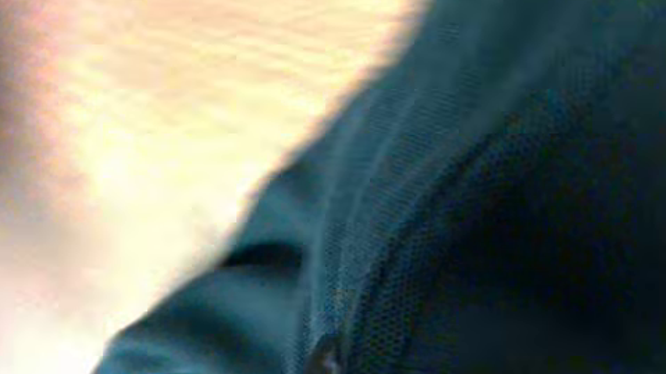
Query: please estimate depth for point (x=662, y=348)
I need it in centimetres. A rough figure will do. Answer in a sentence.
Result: I'd estimate 13 centimetres.
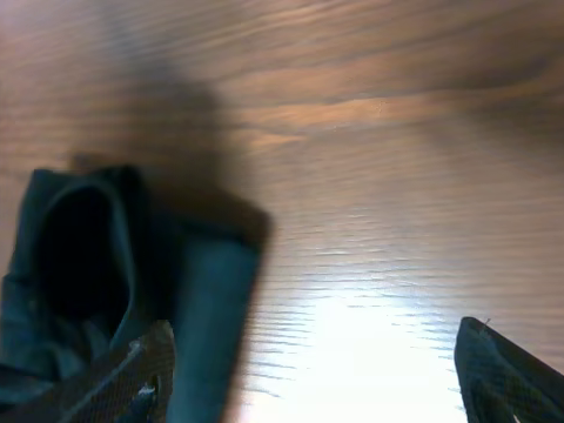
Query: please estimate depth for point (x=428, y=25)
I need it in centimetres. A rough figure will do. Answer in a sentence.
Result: I'd estimate 22 centimetres.
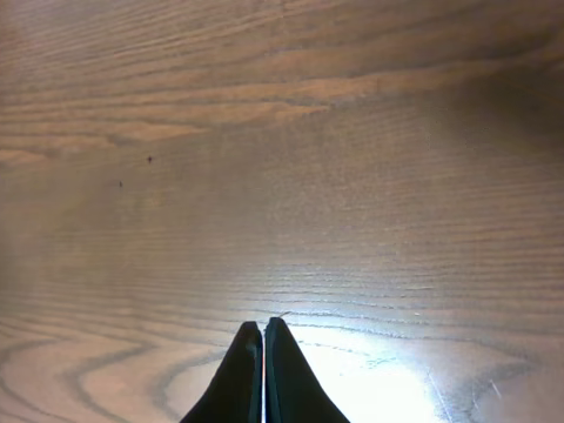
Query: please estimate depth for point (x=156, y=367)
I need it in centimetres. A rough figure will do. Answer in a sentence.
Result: I'd estimate 32 centimetres.
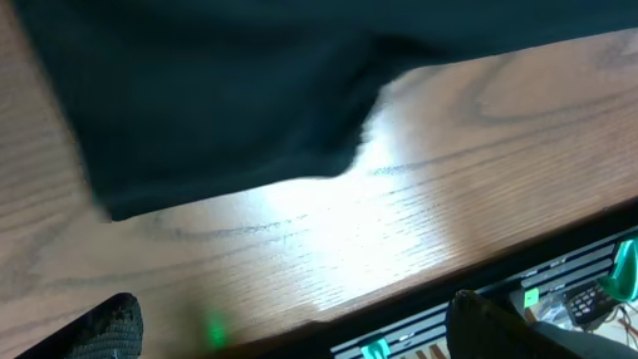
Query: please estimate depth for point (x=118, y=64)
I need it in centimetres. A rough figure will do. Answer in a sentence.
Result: I'd estimate 18 centimetres.
